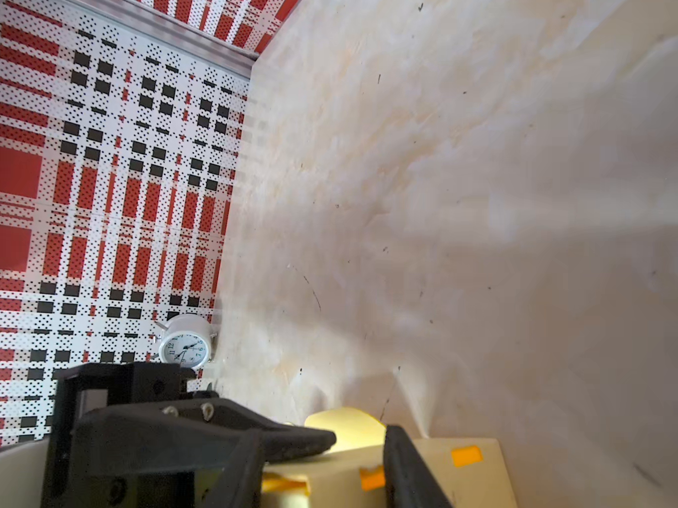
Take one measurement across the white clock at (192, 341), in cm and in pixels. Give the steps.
Physical size: about 8.1 cm
Edge pixels: (160, 341), (212, 341)
Size in pixels = 212 - 160 = 52 px
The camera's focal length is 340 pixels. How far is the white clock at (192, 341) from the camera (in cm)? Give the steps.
Depth = focal length * physical size / size in pixels = 340 * 8.1 / 52 = 53.0 cm
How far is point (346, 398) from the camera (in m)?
0.236
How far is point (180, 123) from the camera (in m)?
0.648
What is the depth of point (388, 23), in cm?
25.6
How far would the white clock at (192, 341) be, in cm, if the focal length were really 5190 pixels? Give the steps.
Depth = focal length * physical size / size in pixels = 5190 * 8.1 / 52 = 808.4 cm
